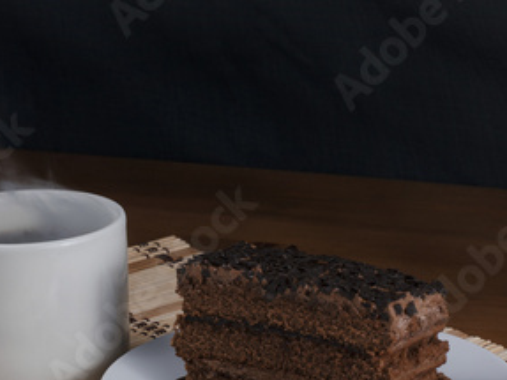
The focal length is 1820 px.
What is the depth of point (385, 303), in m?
0.661
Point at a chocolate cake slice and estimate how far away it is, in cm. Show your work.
Location: (311, 334)
Edges: (184, 310), (442, 363)
Apparent size = √((442 - 184)² + (363 - 310)²) = 263 px
Actual size ≈ 9.9 cm
Distance = focal length · actual size / apparent size = 1820 · 9.9 / 263 = 68.5 cm
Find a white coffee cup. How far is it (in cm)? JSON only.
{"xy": [18, 292], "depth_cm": 71.0}
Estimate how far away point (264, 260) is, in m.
0.703
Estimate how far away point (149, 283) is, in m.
0.871
